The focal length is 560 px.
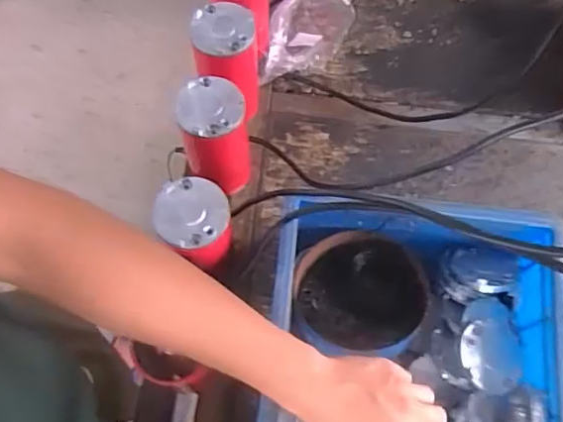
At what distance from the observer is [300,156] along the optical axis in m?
0.786

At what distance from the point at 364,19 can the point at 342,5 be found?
0.048 meters

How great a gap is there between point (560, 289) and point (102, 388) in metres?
0.543

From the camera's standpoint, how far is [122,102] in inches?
70.46

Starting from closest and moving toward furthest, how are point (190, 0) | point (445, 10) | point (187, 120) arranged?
1. point (187, 120)
2. point (445, 10)
3. point (190, 0)

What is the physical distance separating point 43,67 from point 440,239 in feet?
5.346

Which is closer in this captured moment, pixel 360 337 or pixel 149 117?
pixel 360 337

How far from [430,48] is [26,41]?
4.998 ft

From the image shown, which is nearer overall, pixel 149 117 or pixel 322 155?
pixel 322 155

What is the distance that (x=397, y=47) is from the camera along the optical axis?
86.2 centimetres

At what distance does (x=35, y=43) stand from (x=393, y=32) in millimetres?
1449

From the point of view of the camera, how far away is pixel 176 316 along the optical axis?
0.413 m

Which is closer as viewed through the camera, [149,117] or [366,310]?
[366,310]

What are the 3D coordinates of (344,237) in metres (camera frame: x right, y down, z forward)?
(0.074, 0.031, 0.655)

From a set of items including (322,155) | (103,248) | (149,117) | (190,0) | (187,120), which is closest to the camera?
(103,248)

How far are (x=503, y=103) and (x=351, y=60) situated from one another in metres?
0.228

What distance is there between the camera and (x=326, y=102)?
0.812 m

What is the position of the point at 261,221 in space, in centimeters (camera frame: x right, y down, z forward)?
(-2.7, 1.4, 75.2)

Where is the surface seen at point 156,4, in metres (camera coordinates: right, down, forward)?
(-0.436, -0.718, 1.941)

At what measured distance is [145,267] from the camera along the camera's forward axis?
15.45 inches

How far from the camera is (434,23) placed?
87.8 cm

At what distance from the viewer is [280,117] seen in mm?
808

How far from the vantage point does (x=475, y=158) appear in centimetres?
77.8
